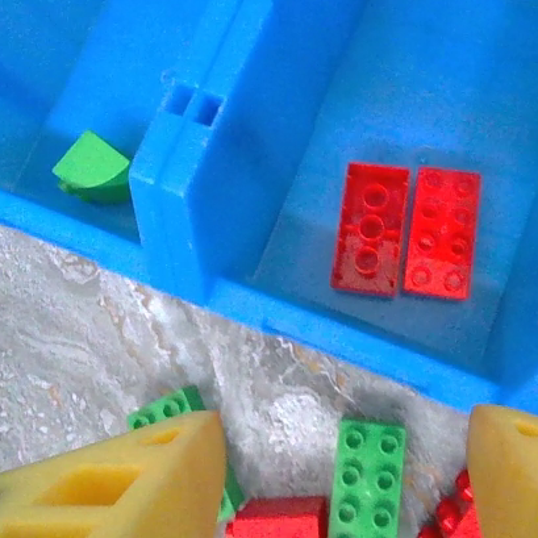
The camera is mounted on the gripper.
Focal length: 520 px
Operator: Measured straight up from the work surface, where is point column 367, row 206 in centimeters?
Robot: 2.7cm
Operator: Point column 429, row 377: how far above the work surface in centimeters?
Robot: 5.5cm
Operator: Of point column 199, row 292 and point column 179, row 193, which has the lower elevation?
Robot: Point column 199, row 292
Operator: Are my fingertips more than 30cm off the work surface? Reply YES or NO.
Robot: NO
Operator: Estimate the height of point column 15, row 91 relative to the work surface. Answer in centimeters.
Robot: 3.1cm
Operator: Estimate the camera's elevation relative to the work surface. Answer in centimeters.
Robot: 27.3cm
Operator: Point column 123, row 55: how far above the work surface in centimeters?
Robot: 0.0cm
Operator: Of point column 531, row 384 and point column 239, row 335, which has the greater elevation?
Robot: Point column 531, row 384
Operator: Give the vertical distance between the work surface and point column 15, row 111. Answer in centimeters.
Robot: 2.5cm
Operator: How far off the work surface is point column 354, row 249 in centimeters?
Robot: 2.3cm
